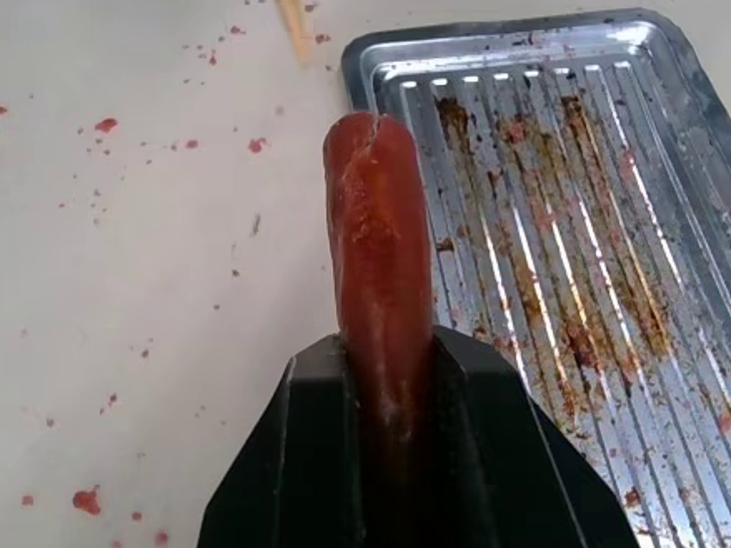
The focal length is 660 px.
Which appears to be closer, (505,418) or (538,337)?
(505,418)

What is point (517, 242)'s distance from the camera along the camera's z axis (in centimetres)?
23.6

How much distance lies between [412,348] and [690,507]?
15.6 cm

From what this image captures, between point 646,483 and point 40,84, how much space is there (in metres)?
0.26

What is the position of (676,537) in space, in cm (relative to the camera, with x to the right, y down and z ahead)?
(9.2, 7.8, 19.2)

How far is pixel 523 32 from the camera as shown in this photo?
27.3 centimetres

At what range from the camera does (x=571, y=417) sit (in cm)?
20.9

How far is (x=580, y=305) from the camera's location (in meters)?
0.23

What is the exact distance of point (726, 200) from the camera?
9.61 inches

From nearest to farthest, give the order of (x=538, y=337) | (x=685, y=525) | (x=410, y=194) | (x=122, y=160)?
(x=410, y=194) → (x=685, y=525) → (x=538, y=337) → (x=122, y=160)

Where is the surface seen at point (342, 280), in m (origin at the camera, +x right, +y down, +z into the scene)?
(-0.003, 0.001, 0.095)

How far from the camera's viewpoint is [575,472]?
66mm

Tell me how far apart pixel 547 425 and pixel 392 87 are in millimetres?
212

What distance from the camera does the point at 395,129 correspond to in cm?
10.8

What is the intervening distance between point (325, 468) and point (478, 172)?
197 mm

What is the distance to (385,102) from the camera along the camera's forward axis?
259 millimetres

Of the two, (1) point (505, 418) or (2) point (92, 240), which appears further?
(2) point (92, 240)

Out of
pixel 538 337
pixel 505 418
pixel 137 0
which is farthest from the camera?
pixel 137 0

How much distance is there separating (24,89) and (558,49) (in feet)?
0.71

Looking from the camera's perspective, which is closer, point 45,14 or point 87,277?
point 87,277

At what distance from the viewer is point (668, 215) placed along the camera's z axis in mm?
242

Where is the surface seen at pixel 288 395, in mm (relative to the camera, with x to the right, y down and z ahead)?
(-9, 14, 76)

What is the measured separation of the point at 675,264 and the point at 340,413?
198mm
